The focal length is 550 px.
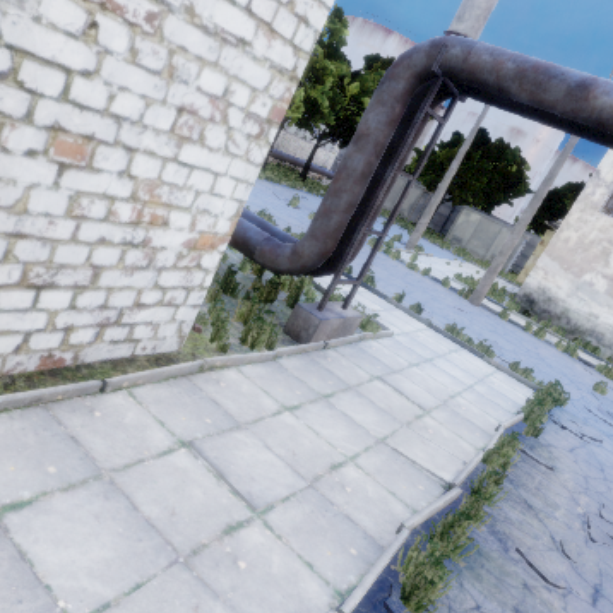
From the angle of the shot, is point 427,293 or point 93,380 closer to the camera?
point 93,380

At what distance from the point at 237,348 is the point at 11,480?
441cm

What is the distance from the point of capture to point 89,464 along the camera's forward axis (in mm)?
4514

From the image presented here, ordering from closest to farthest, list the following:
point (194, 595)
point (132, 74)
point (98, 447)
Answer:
point (194, 595)
point (132, 74)
point (98, 447)

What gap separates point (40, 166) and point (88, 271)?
4.10ft

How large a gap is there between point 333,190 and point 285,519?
5719 millimetres

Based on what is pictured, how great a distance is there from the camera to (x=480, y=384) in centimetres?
1253

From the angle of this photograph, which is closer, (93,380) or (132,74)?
(132,74)

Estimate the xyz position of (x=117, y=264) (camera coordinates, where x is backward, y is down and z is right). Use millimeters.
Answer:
(-5448, -429, -1959)

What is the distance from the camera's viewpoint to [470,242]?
4639 centimetres

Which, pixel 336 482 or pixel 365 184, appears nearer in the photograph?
pixel 336 482

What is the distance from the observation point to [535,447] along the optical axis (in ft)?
33.5

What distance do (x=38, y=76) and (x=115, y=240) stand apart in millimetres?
1772

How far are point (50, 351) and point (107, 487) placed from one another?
1.69 meters

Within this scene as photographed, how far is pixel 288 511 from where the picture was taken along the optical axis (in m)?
5.27

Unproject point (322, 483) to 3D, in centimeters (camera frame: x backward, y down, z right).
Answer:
(-598, 192, 15)

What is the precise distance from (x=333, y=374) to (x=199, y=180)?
4.35 metres

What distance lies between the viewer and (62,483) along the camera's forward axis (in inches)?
165

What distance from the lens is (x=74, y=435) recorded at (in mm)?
4739

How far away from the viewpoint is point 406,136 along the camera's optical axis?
886 cm

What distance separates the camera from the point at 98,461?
4.60 metres

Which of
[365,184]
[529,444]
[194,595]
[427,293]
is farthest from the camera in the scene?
[427,293]

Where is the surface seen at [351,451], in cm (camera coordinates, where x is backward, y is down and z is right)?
(-696, 181, 53)
